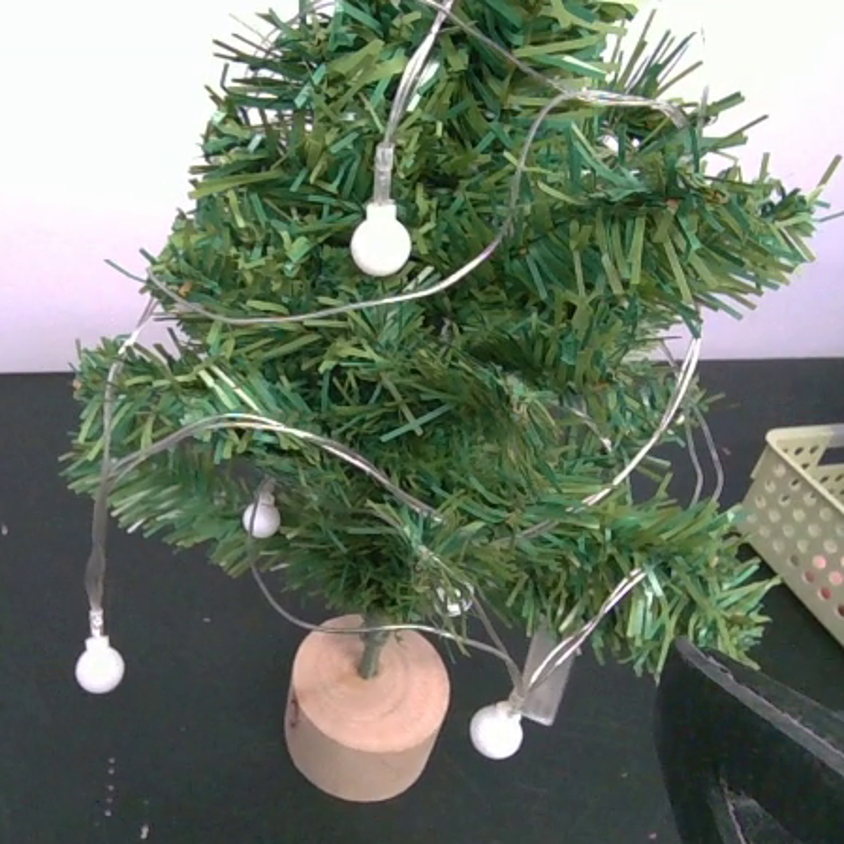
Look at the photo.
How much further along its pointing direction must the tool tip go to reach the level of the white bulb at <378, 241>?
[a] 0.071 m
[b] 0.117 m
[b]
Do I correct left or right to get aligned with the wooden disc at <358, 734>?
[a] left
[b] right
[b]
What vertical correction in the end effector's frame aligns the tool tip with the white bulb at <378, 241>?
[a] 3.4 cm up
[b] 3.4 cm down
[a]
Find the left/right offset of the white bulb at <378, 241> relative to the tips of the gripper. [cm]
1.3 cm to the right.
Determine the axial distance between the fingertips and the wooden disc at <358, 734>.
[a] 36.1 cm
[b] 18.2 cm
[b]
